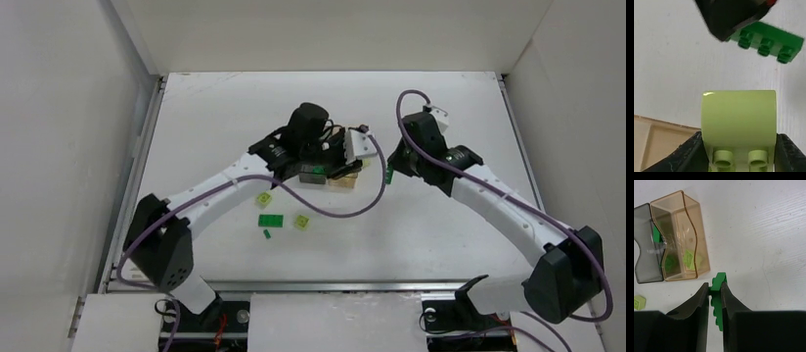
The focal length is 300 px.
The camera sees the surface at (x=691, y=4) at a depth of 42.9 cm.
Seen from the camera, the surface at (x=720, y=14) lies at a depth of 18.8 cm.
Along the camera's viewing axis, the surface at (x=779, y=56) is 22.7 cm out.
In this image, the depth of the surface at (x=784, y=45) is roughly 21.3 cm.
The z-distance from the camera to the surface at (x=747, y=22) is 17.2 cm.
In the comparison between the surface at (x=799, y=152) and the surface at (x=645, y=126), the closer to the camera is the surface at (x=799, y=152).
